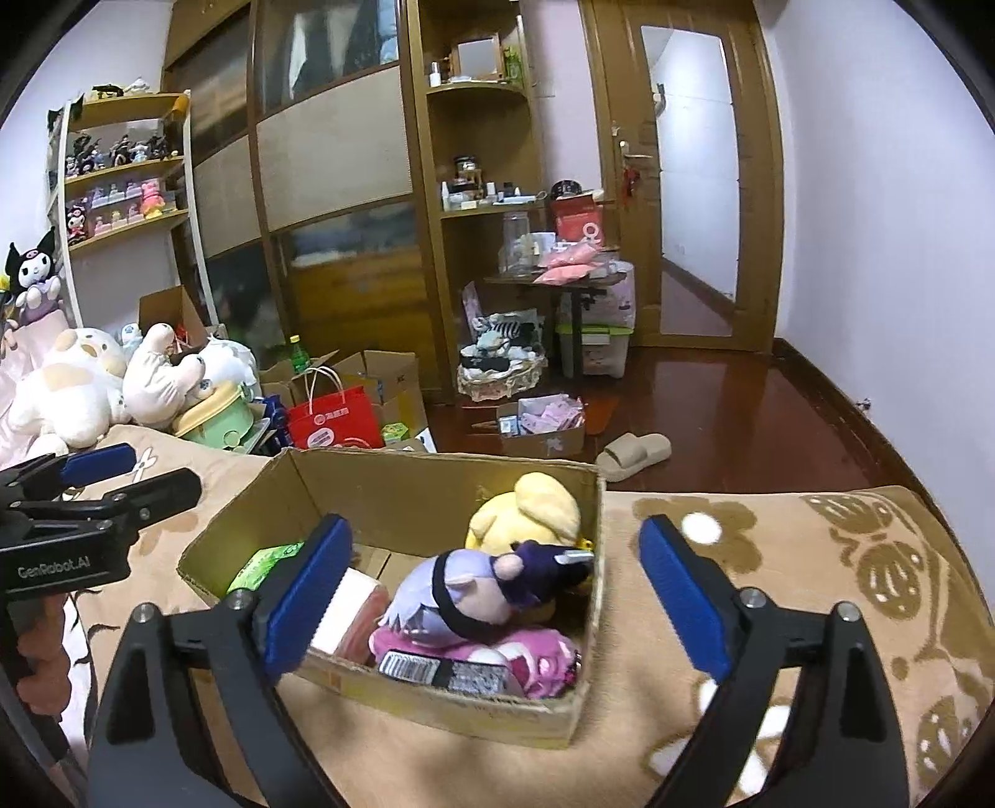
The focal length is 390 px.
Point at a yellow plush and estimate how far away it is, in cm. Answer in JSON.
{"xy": [540, 511], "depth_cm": 21.1}
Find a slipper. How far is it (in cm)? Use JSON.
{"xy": [627, 455], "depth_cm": 97.9}
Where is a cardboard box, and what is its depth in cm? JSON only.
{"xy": [409, 506], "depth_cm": 27.5}
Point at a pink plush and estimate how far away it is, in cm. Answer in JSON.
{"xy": [540, 657], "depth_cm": 17.2}
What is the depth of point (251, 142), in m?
0.99
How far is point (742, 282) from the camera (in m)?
1.50
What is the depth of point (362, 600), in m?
0.22
